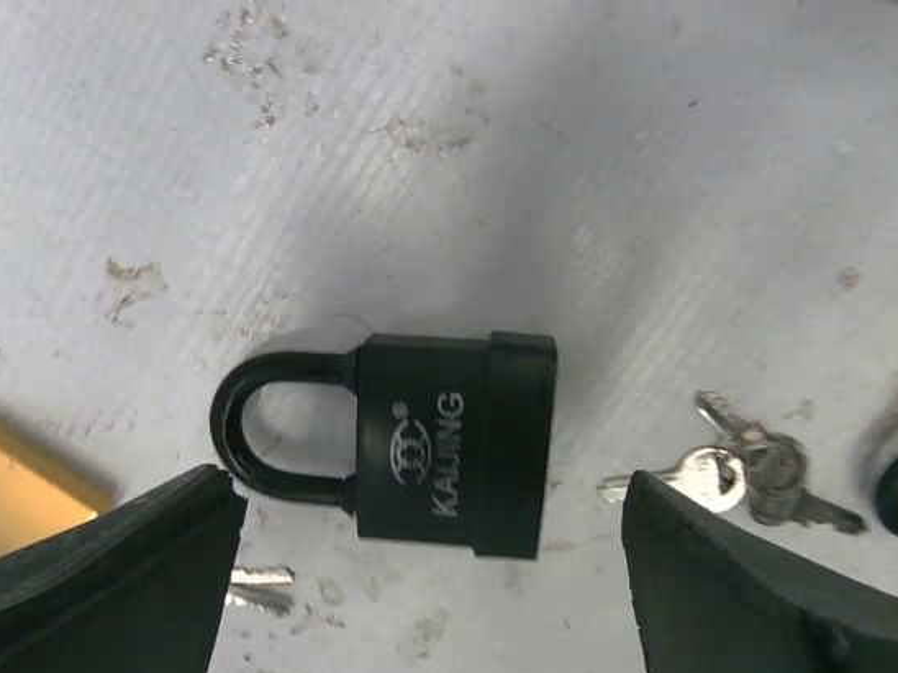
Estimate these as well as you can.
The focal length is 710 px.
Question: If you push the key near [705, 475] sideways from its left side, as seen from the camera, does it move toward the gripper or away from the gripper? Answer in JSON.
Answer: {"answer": "away from the gripper"}

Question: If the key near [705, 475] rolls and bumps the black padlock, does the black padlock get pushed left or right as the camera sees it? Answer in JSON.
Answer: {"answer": "left"}

